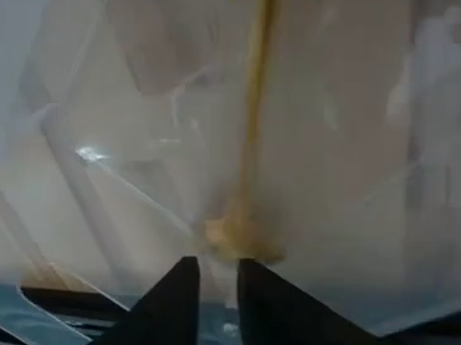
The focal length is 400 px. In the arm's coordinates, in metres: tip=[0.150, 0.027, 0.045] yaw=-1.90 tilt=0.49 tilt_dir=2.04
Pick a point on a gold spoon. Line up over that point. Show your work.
Gold spoon: pixel (256, 120)
Where the gripper would land: (272, 161)
Gap right in the picture: about -0.008 m
Gap up in the picture: about 0.017 m
Picture right, in the arm's axes = (cos(yaw), sin(yaw)) = (cos(-1.90), sin(-1.90)) = (-0.323, -0.946)
Picture up, in the arm's axes = (-sin(yaw), cos(yaw)) = (0.946, -0.323)
Move = gap right * picture right + gap up * picture up = -0.008 * (-0.323, -0.946) + 0.017 * (0.946, -0.323) = (0.019, 0.002) m
Target = tip + move = (0.150, 0.027) + (0.019, 0.002) = (0.169, 0.029) m
Length of the move = sqrt(0.019^2 + 0.002^2) = 0.019 m
Lined up before the move (within 0.02 m)? 0.019 < 0.02, so yes
